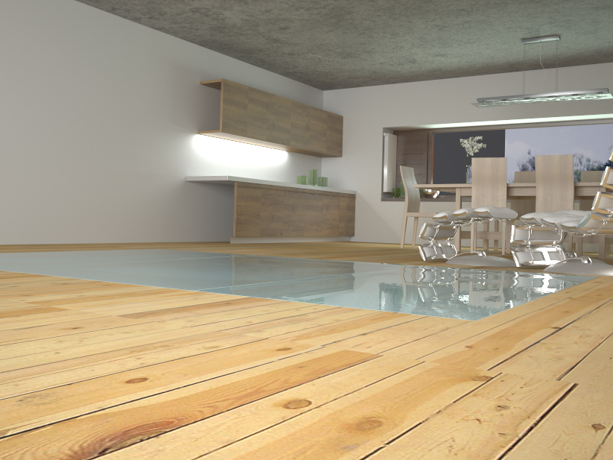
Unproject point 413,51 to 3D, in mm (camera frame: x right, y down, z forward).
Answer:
(1335, -2227, 8193)

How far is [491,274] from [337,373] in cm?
291

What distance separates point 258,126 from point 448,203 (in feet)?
10.1

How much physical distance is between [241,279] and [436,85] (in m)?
7.44

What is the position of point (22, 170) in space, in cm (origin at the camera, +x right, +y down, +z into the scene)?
(-265, -56, 607)

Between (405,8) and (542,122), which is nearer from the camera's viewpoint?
(405,8)

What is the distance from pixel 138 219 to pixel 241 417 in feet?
21.9

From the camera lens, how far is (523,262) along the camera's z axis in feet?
15.1

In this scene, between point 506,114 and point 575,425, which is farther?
point 506,114

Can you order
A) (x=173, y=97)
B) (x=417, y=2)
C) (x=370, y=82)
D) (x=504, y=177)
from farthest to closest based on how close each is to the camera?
(x=370, y=82)
(x=173, y=97)
(x=504, y=177)
(x=417, y=2)

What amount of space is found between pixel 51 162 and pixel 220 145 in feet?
8.61

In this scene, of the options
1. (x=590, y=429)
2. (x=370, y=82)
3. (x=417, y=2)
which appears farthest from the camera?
(x=370, y=82)

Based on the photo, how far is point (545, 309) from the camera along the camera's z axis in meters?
2.32

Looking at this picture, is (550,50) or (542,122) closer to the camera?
(550,50)

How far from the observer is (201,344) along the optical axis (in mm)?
1471

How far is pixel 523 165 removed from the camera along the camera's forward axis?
31.4 ft

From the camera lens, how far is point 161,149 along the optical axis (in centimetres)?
762

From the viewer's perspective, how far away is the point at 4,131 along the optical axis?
19.3 ft

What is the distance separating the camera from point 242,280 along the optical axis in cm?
306

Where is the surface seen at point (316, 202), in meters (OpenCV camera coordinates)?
(0.14, -0.40, 9.44)

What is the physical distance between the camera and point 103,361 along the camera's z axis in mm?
1271

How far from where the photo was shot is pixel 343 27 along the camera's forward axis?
23.9ft

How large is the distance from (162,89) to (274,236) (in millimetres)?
2394
